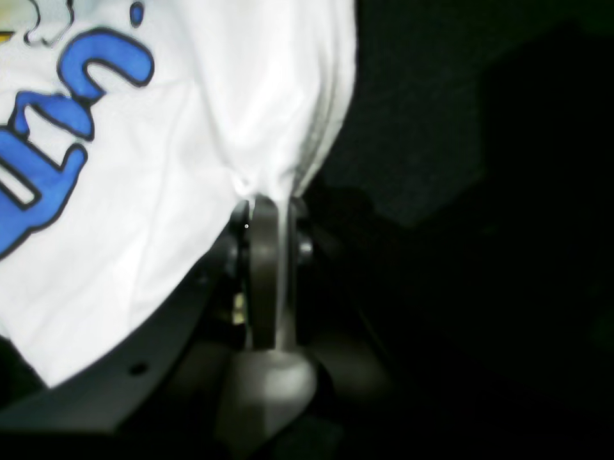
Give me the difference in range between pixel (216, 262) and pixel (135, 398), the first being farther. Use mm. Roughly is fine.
36 mm
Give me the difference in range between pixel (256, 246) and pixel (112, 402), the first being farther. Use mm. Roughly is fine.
46 mm
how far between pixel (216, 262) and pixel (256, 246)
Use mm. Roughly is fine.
13 mm
